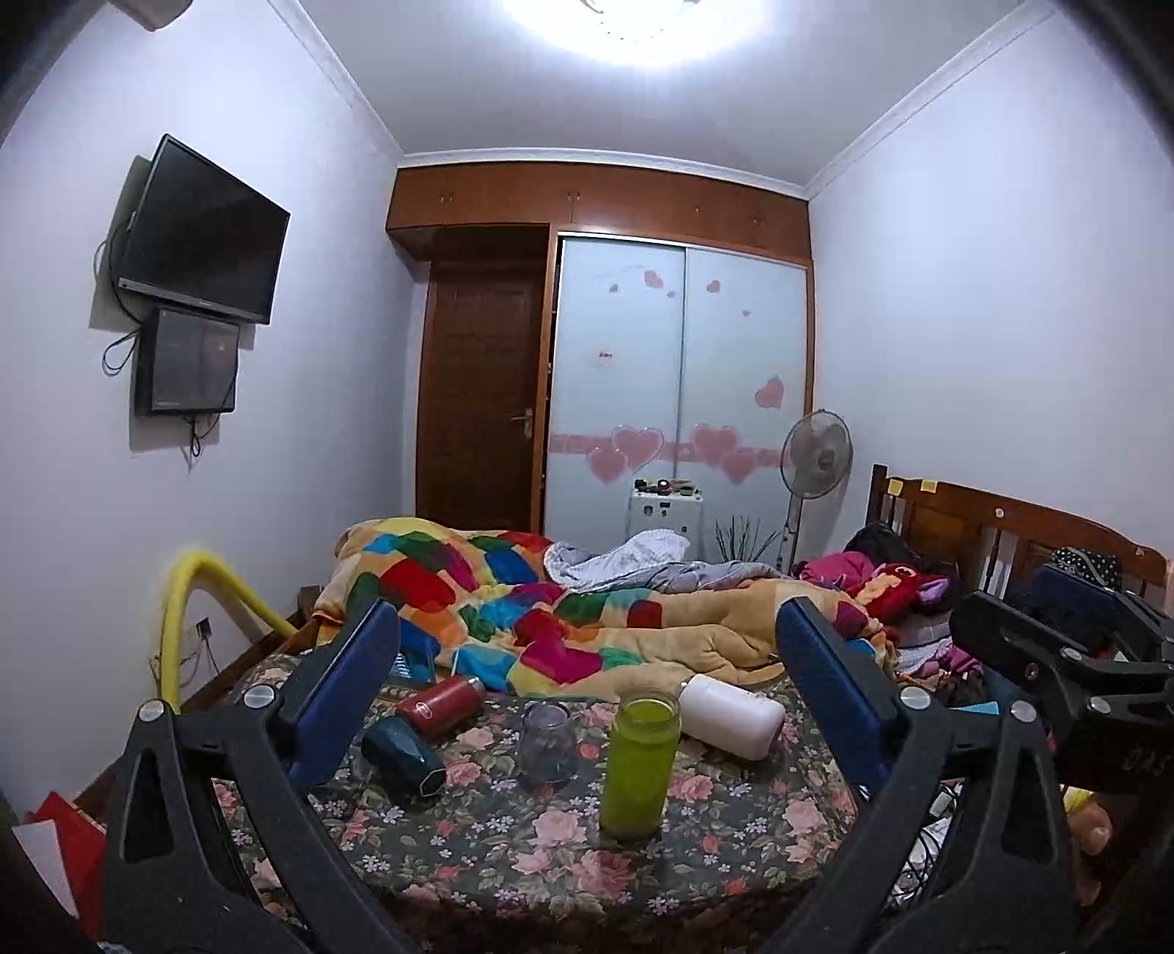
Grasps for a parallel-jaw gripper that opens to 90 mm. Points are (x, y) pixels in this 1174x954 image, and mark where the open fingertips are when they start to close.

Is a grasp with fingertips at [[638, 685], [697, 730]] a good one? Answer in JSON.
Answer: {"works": false, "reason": "slips"}

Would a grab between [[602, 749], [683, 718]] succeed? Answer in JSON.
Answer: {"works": true}

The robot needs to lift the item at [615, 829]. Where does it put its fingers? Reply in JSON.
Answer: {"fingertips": [[600, 729], [689, 739]]}

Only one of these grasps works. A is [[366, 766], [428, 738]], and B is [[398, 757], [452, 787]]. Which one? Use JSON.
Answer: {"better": "A", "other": "finger_hits_object"}

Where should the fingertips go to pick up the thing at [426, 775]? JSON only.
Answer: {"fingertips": [[376, 773], [431, 743]]}

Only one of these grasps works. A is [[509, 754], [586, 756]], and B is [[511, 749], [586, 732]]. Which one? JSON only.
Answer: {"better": "B", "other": "slips"}

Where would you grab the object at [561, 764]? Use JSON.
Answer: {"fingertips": [[511, 737], [584, 738]]}

